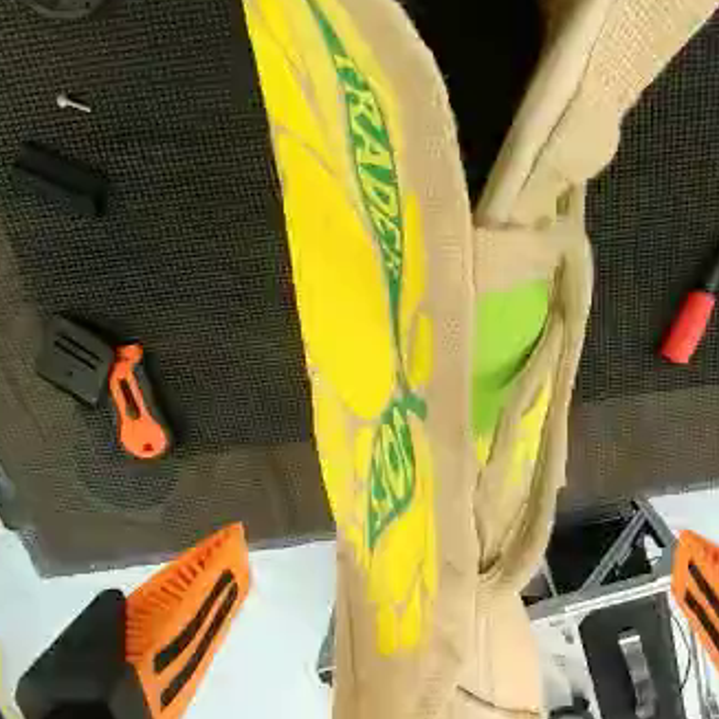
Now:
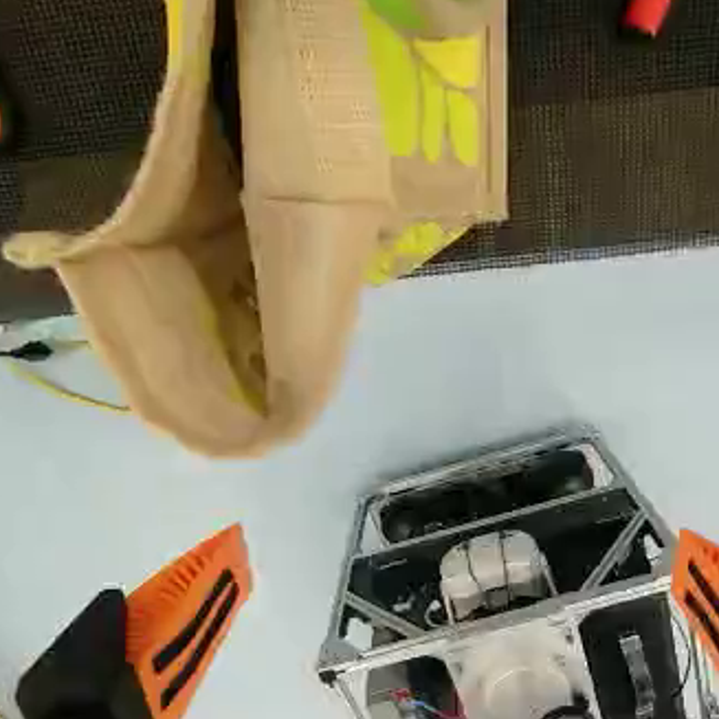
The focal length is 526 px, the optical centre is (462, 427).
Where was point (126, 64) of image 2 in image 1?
[264, 391]
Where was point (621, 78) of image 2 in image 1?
[657, 380]
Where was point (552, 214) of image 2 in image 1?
[600, 472]
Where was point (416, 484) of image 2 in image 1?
hidden
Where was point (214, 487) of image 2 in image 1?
[264, 574]
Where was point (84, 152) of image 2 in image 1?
[227, 449]
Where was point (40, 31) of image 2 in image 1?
[196, 371]
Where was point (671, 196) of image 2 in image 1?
[697, 455]
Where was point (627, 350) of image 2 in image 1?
hidden
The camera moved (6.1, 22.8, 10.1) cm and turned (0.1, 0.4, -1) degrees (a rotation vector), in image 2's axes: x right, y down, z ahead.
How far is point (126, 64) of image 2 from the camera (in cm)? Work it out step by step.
Match in image 1: (264, 391)
Lens distortion: small
Without the rotation = (264, 391) rotated by (-0.1, -0.4, 1) degrees = (260, 388)
Parallax in y = 388 − 64 = 324 px
Pixels from centre = 388 − 427 = -39 px
Depth = (focal length × move down − pixels from centre × move ahead) / parallax = (526 × 22.8 − (-39) × 10.1) / 324 = (11992.8 − (-393.9)) / 324 = 12386.7 / 324 = 38.2 cm
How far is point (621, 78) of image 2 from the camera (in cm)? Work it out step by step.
Match in image 1: (657, 380)
Lens distortion: small
Without the rotation = (657, 380) rotated by (-0.1, -0.4, 1) degrees = (654, 384)
Parallax in y = 384 − 78 = 306 px
Pixels from centre = 384 − 427 = -43 px
Depth = (focal length × move down − pixels from centre × move ahead) / parallax = (526 × 22.8 − (-43) × 10.1) / 306 = (11992.8 − (-434.3)) / 306 = 12427.1 / 306 = 40.6 cm
